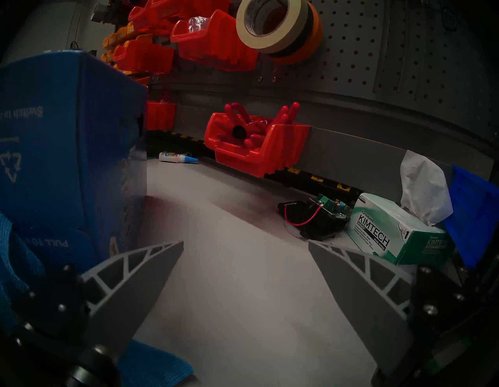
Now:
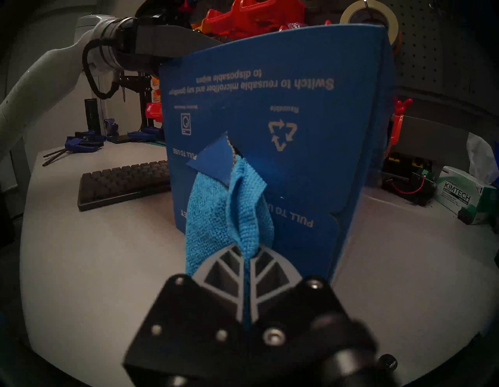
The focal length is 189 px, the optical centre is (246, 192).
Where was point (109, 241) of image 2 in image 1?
out of view
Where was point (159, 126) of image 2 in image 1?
hidden
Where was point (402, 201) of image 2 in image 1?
[290, 232]
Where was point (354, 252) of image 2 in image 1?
hidden
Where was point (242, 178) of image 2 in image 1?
out of view
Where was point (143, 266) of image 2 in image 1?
out of view
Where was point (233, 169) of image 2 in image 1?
out of view
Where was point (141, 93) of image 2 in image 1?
hidden
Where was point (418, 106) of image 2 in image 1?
[339, 117]
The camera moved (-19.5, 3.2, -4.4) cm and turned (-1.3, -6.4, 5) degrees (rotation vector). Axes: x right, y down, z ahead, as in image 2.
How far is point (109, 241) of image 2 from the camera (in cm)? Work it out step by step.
In image 1: out of view, so can't triangulate
Depth by eye: about 20.1 cm
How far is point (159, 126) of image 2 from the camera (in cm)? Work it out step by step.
In image 1: hidden, so can't triangulate
Depth by eye: about 87.7 cm
